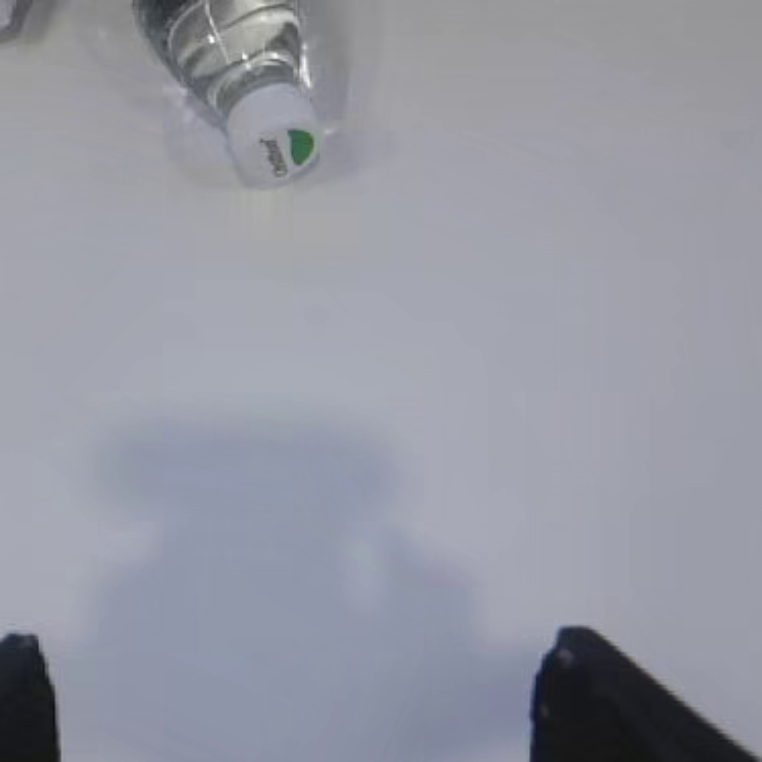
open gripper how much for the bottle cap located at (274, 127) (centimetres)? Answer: 3.3 cm
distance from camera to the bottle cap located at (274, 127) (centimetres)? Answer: 34.4 cm
